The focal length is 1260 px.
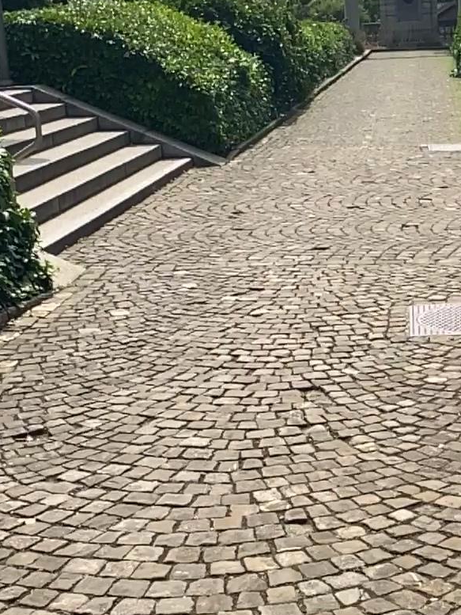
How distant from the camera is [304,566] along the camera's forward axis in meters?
3.42

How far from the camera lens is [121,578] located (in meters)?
3.43

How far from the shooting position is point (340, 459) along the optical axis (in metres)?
4.23

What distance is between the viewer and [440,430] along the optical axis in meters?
4.44

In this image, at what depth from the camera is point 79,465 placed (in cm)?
446
